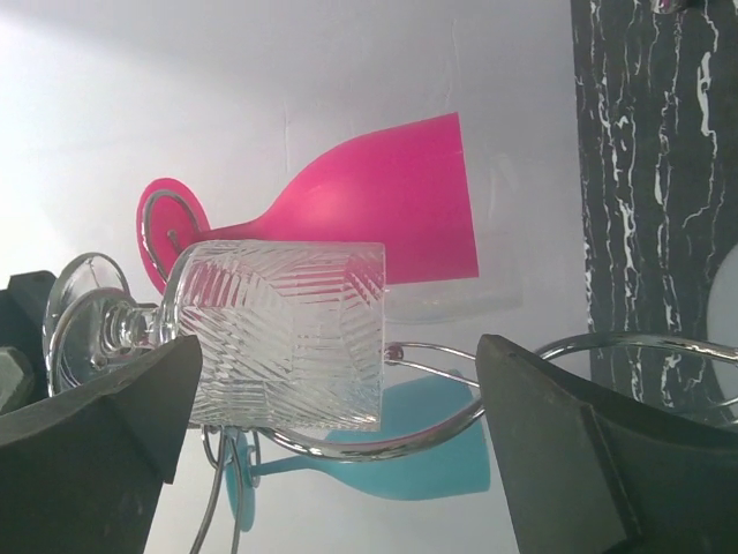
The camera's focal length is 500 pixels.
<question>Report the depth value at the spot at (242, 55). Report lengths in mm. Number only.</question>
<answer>590</answer>
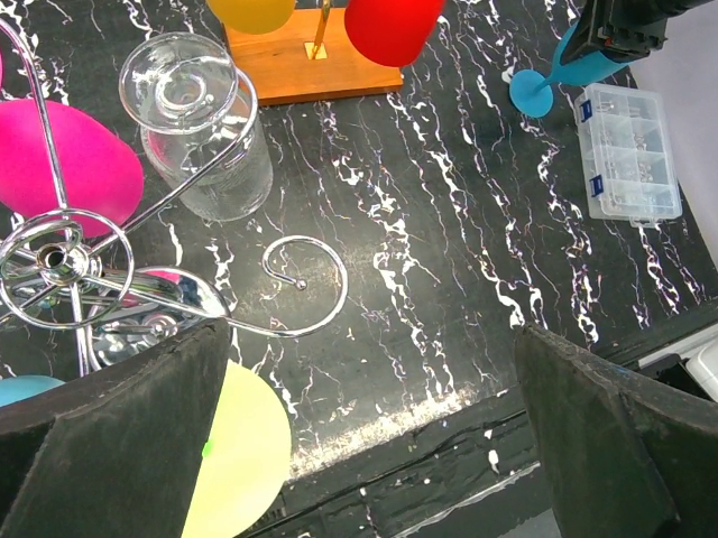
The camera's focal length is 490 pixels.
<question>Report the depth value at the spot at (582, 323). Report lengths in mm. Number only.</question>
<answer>659</answer>
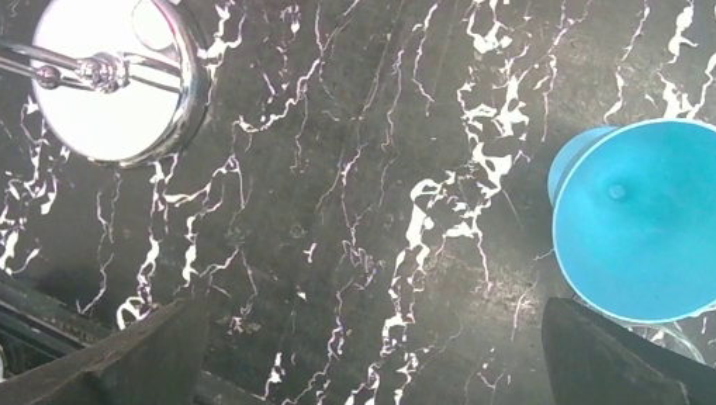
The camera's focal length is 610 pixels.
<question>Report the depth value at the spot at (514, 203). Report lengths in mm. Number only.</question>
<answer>418</answer>
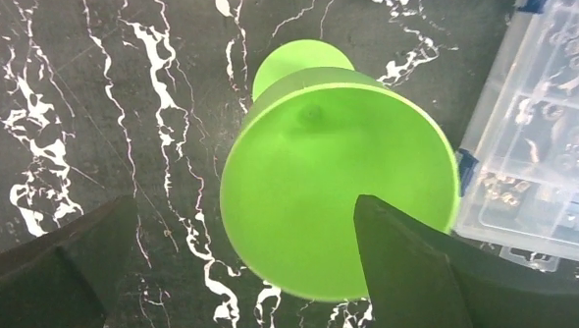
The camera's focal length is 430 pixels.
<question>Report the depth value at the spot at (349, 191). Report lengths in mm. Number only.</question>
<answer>213</answer>
